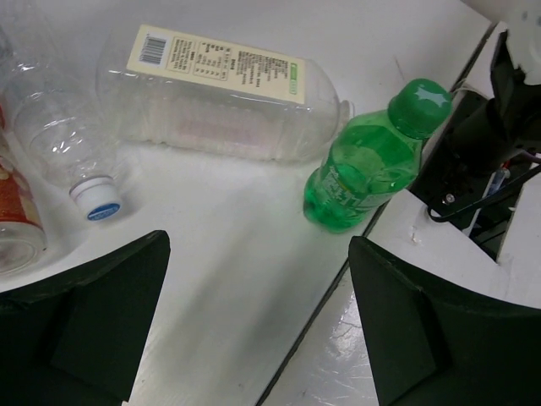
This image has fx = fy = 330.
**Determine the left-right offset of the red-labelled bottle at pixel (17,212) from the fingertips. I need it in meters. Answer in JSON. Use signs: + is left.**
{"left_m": 0.157}

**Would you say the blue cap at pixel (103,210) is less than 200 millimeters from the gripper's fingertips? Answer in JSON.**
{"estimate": true}

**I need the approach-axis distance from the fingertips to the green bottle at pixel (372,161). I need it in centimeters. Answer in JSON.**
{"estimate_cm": 8.1}

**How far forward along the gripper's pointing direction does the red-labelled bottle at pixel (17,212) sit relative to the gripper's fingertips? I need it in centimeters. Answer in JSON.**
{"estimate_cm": 4.7}

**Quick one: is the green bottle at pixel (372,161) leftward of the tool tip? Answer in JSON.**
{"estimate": false}

